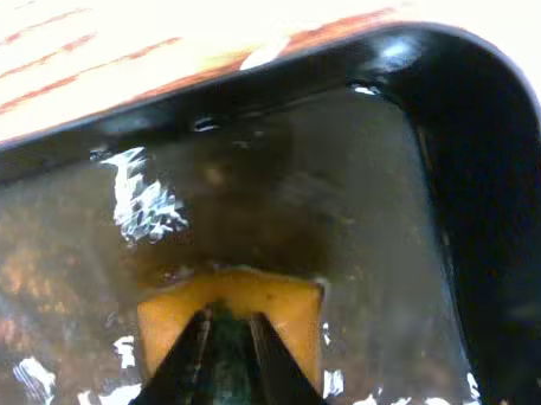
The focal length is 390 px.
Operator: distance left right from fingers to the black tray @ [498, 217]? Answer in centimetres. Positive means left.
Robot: -6.0
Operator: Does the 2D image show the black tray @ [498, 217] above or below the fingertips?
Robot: above
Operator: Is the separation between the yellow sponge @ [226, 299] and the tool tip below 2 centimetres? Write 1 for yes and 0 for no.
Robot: 1
